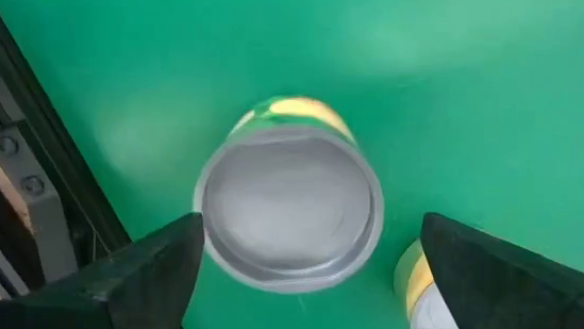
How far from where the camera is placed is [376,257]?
20.3cm

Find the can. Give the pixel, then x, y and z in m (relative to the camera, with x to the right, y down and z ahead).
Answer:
(290,209), at (-0.001, 0.016, 0.125)

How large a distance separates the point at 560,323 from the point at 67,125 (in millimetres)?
205

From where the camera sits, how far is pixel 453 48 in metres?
0.159

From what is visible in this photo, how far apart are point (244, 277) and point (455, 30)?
140 millimetres

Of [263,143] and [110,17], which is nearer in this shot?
[263,143]

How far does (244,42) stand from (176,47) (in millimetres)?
32

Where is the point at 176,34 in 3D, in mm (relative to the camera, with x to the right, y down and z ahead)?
(-54, -60, 158)

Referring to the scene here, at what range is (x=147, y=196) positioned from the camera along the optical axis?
0.622 feet

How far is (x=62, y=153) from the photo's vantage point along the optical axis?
0.564 feet

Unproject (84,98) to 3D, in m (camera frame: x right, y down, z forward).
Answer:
(-0.105, -0.033, 0.170)

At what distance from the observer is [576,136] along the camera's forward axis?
0.174 meters

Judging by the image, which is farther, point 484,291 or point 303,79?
point 303,79

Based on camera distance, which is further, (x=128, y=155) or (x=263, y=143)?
(x=128, y=155)

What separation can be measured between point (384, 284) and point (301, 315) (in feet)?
0.186

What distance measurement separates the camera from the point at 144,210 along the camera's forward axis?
193 mm

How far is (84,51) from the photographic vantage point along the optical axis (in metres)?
0.161

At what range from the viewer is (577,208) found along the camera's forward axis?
189mm
